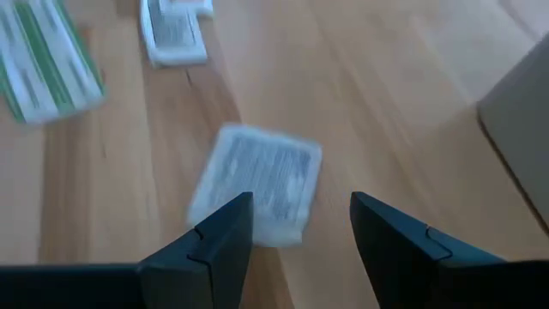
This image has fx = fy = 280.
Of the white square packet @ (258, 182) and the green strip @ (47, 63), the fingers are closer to the white square packet.
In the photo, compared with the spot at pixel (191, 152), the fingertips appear lower.
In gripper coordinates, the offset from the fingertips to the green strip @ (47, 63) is 5.1 inches to the left, 2.0 inches up and 2.0 inches forward.
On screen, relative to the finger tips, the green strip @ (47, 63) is higher.
